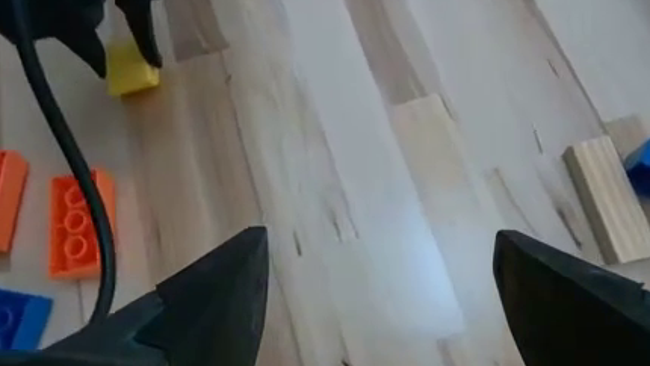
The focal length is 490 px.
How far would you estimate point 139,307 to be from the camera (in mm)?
70

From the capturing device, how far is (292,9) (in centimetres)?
36.3

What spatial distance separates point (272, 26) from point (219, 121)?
0.084 metres

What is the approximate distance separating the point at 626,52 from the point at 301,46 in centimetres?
22.6

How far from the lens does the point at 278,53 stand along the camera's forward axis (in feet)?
1.156

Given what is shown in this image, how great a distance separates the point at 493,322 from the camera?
0.281 m

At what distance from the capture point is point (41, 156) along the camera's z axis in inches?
13.50

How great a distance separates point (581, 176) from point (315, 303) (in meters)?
0.178

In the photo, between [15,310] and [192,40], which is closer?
[15,310]

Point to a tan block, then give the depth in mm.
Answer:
(600, 198), 283 mm

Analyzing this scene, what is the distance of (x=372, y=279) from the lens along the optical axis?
0.296 meters

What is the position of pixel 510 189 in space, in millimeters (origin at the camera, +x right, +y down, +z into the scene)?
(116, 4, 305)

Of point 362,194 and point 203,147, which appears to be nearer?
point 362,194

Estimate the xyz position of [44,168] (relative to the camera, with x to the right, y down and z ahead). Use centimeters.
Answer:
(-19.3, -1.0, 34.0)

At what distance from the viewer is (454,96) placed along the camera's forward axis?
328mm

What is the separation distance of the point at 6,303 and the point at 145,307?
0.913ft

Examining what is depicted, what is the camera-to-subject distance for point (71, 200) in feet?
1.013

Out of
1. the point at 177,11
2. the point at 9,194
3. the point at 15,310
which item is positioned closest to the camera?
the point at 15,310
